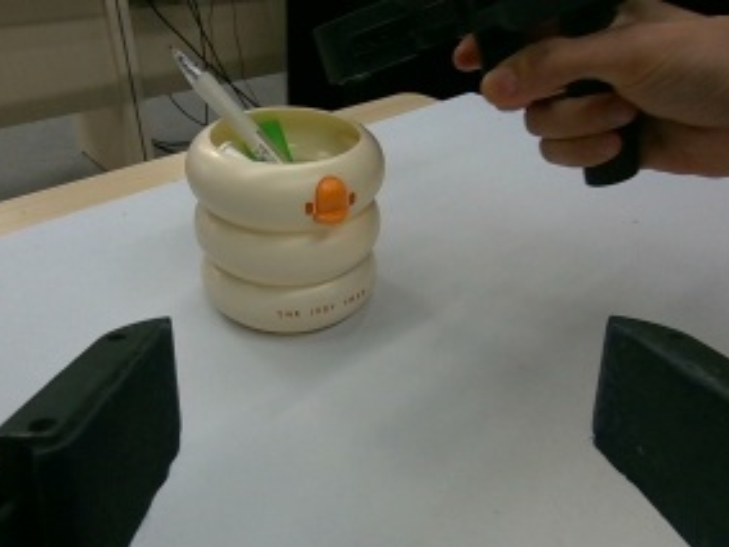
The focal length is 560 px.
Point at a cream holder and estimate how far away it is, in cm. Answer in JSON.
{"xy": [288, 217], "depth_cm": 25.7}
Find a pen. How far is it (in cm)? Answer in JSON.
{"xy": [206, 86], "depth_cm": 27.6}
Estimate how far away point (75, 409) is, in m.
0.069
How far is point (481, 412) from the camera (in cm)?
26.9
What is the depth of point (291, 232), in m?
0.266
